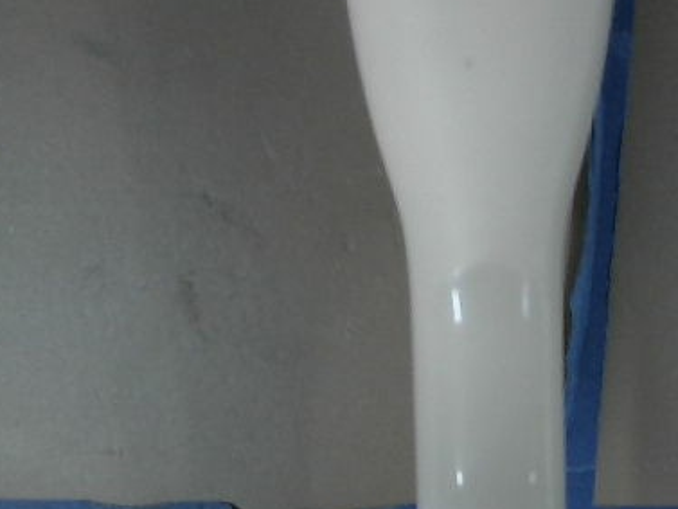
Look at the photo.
1. Depth reading at the point at (x=265, y=99)?
1: 12.6 centimeters
2: 18.4 centimeters
3: 26.8 centimeters
2
2. What is the distance between the camera and the point at (x=114, y=155)?
1: 33.1 centimeters
2: 11.0 centimeters
3: 19.1 centimeters
4: 57.4 centimeters
3
3. depth of the point at (x=391, y=71)
1: 28.5 centimeters
2: 62.1 centimeters
3: 13.1 centimeters
4: 135.2 centimeters
3
4. Please report the distance between the lens and the point at (x=592, y=366).
1: 19.1 centimeters
2: 34.7 centimeters
1
5. What's the range from the camera to the point at (x=295, y=229)?
1: 4.4 centimeters
2: 11.7 centimeters
3: 19.1 centimeters
4: 7.2 centimeters
3
6. What is the depth value of the point at (x=355, y=80)?
1: 11.6 centimeters
2: 18.1 centimeters
2
